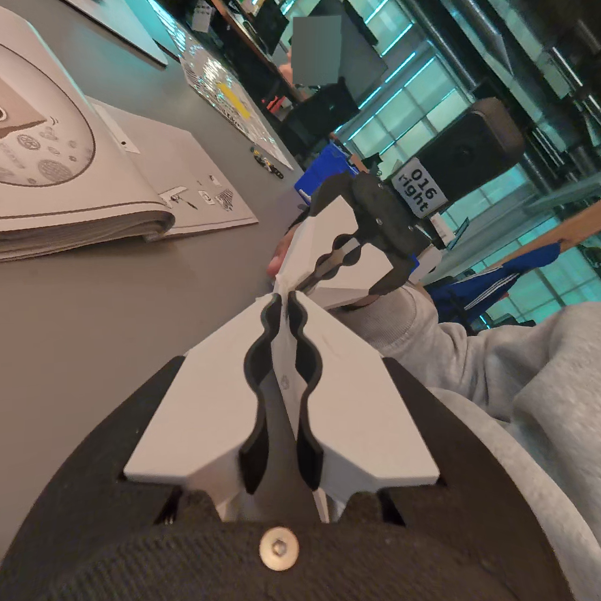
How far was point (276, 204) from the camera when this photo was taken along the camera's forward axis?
49.9 centimetres

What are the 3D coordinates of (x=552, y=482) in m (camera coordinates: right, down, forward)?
(0.154, 0.113, 0.201)

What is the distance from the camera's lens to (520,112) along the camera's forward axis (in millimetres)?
5215

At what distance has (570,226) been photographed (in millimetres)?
2581

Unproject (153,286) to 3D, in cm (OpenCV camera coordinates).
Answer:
(-8.9, -0.7, 19.2)

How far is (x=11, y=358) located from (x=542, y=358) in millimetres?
411

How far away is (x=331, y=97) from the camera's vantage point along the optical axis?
2.446m

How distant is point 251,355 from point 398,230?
191mm

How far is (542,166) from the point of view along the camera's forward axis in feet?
17.305

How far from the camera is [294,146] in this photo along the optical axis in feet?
8.968

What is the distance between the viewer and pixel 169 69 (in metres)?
0.469

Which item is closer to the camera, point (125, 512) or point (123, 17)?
point (125, 512)

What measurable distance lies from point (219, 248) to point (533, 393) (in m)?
0.293

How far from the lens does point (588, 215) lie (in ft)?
8.310

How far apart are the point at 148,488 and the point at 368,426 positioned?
4.7 centimetres

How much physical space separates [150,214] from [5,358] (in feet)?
0.342

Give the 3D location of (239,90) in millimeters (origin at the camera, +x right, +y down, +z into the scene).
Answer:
(-149, -485, 800)

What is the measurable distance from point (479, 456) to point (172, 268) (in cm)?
20.1

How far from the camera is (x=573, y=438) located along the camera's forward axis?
23.4 centimetres
